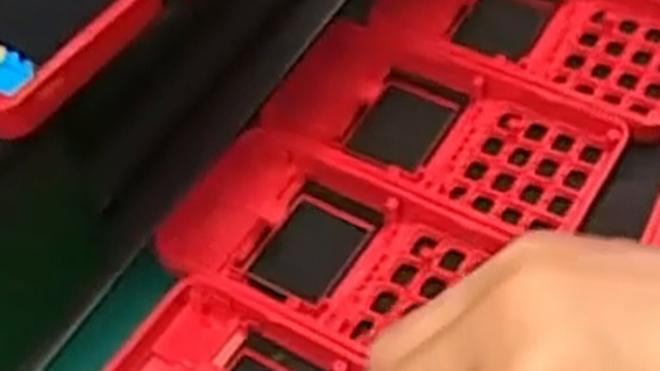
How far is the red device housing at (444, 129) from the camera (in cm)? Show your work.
Opposite edges: (298, 64), (600, 194)
Actual span ≈ 11.8 cm
Span in pixels = √((600 - 298)² + (194 - 64)²) = 329 px
Focal length ≈ 1120 px
Depth = focal length × actual span / span in pixels = 1120 × 11.8 / 329 = 40.2 cm
